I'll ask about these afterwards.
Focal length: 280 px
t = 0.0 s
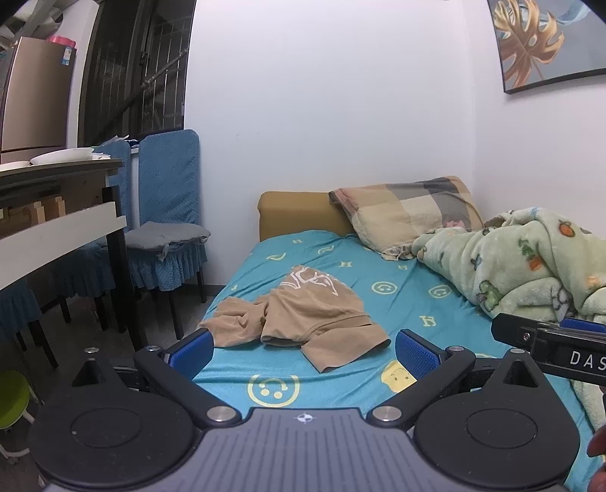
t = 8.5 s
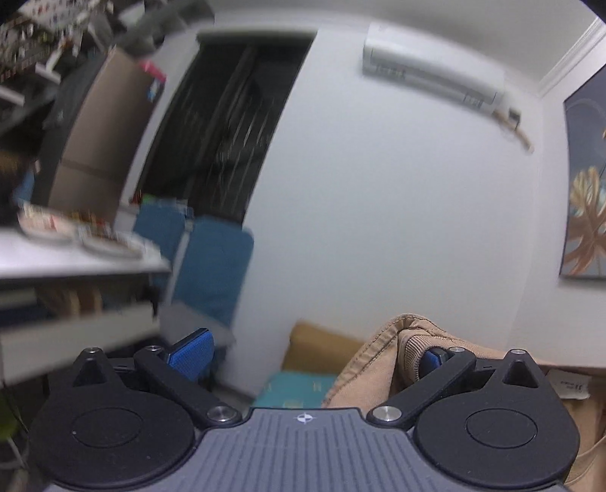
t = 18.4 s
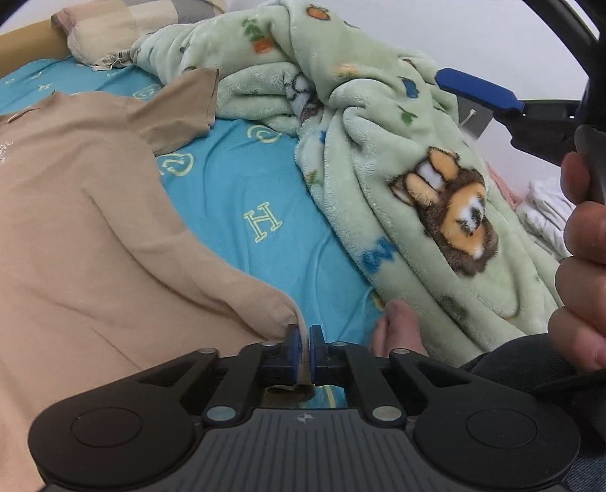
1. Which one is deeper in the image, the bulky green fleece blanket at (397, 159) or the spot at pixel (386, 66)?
spot at pixel (386, 66)
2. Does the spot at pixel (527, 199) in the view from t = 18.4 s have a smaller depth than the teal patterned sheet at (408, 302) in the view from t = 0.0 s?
yes
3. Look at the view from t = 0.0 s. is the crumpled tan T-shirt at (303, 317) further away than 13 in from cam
yes
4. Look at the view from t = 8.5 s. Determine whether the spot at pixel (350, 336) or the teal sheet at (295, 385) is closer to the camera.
teal sheet at (295, 385)
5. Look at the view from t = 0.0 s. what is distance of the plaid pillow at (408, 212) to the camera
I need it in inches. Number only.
42.1
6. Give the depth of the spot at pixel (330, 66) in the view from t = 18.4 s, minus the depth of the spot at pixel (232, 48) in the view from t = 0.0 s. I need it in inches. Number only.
-28.6
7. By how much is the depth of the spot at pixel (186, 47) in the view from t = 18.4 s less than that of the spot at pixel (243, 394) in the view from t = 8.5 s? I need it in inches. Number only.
38.8
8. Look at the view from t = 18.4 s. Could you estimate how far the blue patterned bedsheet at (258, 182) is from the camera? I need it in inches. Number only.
14.8
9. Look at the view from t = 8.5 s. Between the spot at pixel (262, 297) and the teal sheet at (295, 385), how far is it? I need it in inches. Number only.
19.1
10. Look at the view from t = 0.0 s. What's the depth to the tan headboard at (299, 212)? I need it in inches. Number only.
47.6
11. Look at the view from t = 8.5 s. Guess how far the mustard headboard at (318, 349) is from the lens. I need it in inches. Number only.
46.3
